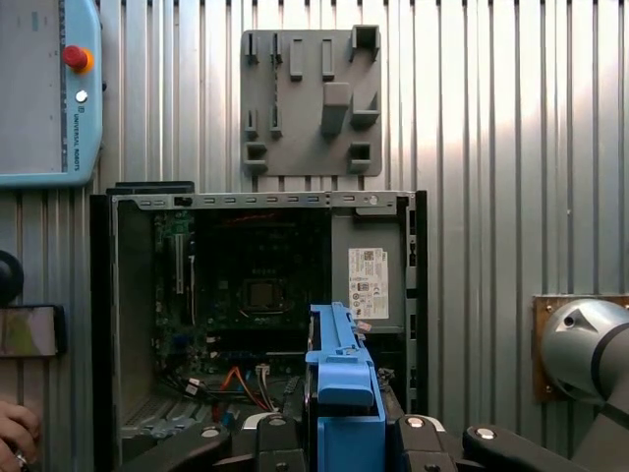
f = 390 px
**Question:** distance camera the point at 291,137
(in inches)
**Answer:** 22.6 inches.

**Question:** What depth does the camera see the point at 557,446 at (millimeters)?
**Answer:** 590 millimeters.

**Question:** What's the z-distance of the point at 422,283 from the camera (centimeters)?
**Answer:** 41.6 centimeters.

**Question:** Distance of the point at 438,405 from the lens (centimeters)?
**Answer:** 58.5 centimeters.

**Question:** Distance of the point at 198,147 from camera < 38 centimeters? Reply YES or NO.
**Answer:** NO.

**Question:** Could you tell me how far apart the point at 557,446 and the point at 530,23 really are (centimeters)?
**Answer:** 64.9 centimeters.

